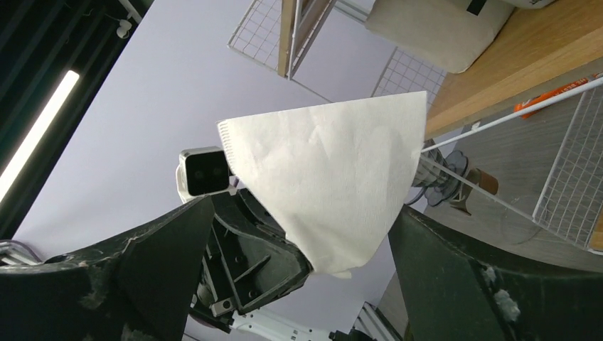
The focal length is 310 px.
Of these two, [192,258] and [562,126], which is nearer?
[192,258]

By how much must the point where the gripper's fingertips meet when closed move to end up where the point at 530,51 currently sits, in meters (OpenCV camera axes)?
(0.153, -0.096, 0.052)

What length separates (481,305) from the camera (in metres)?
0.071

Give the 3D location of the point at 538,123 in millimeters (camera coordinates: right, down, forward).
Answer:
(418, -85, 541)

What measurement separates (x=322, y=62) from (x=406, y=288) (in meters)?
0.817

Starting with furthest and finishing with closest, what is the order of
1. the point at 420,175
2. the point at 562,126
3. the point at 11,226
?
the point at 11,226
the point at 562,126
the point at 420,175

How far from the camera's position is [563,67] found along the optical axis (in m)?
0.162

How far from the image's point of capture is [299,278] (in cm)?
18.9

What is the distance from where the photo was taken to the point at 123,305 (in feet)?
0.256

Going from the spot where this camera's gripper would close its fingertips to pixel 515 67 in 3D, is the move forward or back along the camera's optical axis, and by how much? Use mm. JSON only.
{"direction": "forward", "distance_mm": 60}

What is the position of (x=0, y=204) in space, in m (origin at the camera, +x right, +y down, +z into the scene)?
(-1.716, 0.184, 1.727)

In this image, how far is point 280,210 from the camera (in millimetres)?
113

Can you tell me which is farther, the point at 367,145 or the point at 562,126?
the point at 562,126

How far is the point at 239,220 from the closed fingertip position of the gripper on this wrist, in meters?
0.108

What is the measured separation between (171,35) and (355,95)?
53.0 cm

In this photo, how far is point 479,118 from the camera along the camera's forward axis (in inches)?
9.33

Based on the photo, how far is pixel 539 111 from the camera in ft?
1.812

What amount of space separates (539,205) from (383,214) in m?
0.338

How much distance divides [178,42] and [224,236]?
75.7 centimetres

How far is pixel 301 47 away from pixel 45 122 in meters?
2.017

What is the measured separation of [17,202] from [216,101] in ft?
5.818

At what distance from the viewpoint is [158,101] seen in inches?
32.12

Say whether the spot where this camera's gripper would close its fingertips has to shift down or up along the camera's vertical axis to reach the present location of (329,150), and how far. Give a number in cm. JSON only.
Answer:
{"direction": "up", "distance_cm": 2.4}

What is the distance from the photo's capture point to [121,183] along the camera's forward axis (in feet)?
2.621

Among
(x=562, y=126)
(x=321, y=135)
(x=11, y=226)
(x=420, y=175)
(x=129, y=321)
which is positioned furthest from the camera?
(x=11, y=226)

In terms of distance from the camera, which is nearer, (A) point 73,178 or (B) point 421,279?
(B) point 421,279

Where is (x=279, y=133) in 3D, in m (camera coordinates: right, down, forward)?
(-0.008, -0.013, 0.107)
